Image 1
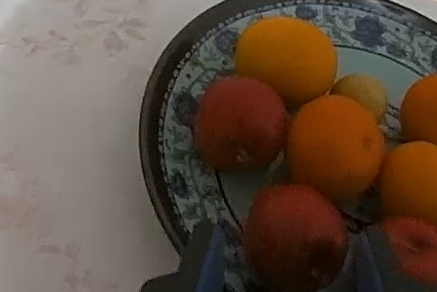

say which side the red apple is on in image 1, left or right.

right

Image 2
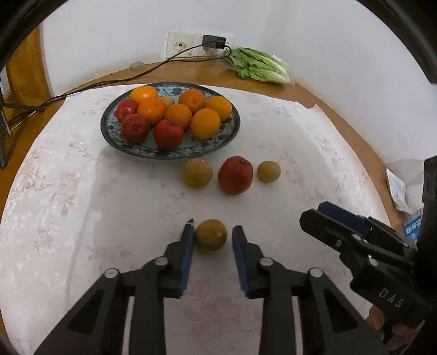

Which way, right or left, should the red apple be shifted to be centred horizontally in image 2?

right

